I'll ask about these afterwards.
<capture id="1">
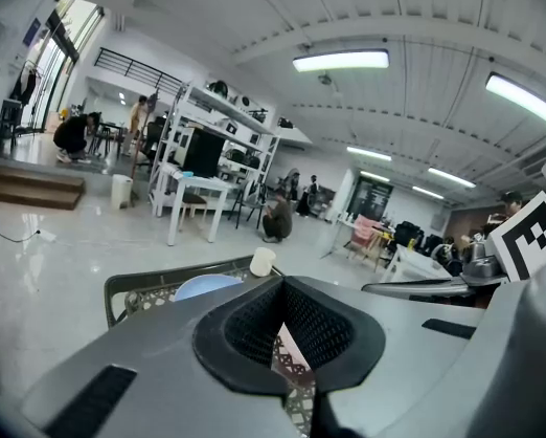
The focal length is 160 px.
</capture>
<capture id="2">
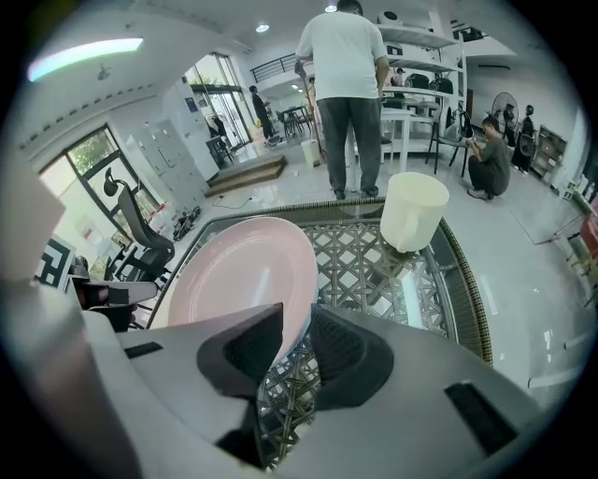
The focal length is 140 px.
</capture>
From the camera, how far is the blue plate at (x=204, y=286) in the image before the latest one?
Maybe 1.5 ft.
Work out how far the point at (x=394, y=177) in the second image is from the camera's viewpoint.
0.6 ft from the camera.
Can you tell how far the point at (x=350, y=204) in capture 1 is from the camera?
That's 17.8 ft.
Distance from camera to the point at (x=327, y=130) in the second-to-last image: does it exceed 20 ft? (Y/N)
N.
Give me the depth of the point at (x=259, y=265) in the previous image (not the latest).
I'd say 2.0 ft.
